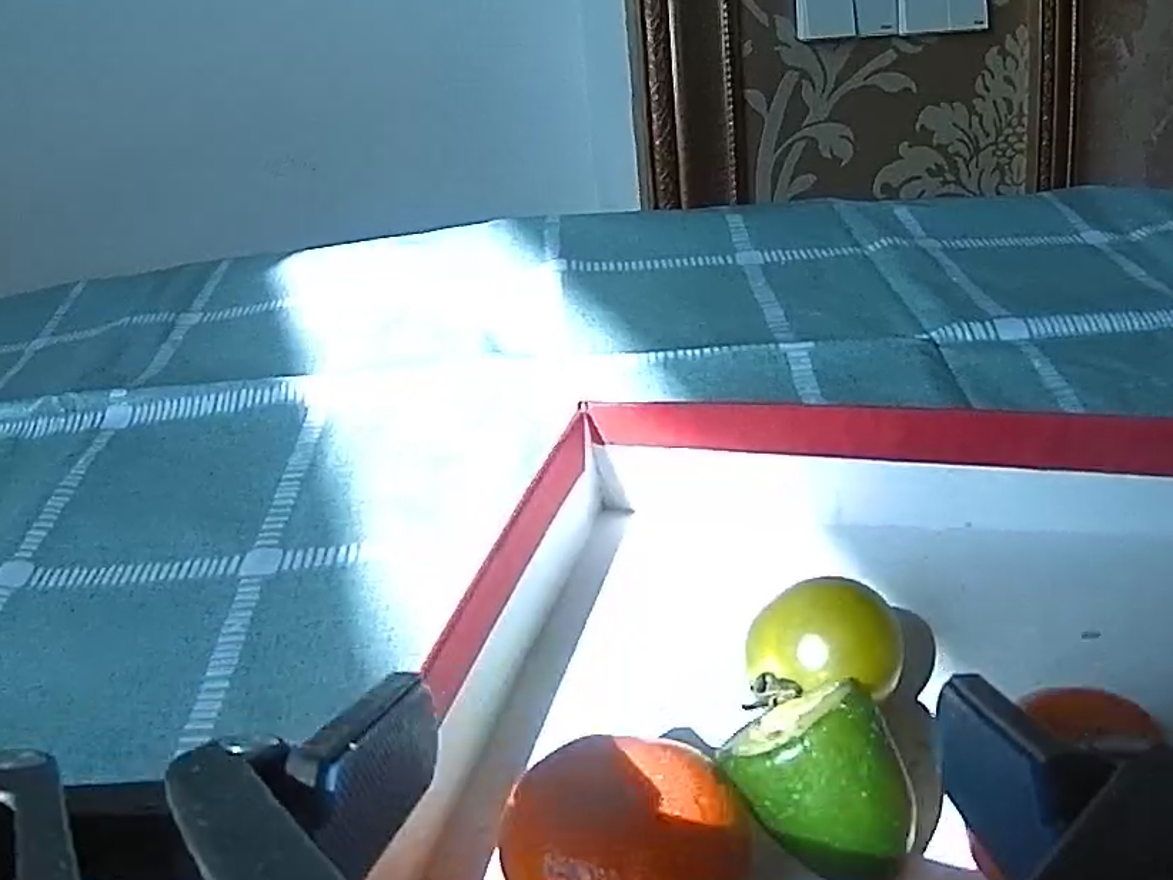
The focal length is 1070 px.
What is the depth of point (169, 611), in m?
0.283
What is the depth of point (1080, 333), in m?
0.411
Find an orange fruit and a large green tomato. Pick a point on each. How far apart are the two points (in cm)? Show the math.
Orange fruit: pixel (625, 839), depth ≈ 16.9 cm
Large green tomato: pixel (824, 633), depth ≈ 21.6 cm
Difference in the image plane ≈ 4.7 cm
Depth difference = 21.6 − 16.9 = 4.7 cm
Total distance = √(difference in the image plane² + depth difference²) = √(4.7² + 4.7²) = 6.6 cm
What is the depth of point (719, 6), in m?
0.721
